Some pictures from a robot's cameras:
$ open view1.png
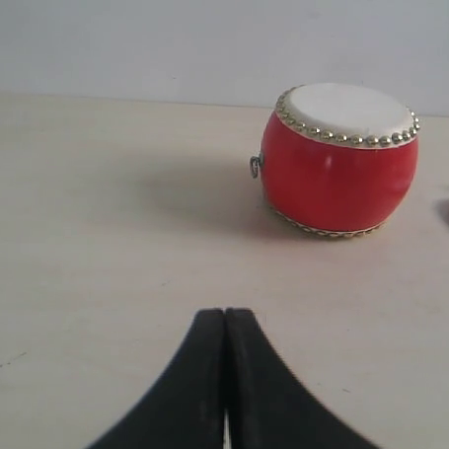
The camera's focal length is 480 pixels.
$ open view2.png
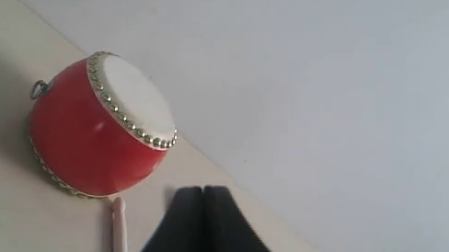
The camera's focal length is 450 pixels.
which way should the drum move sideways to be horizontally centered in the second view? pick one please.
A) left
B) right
B) right
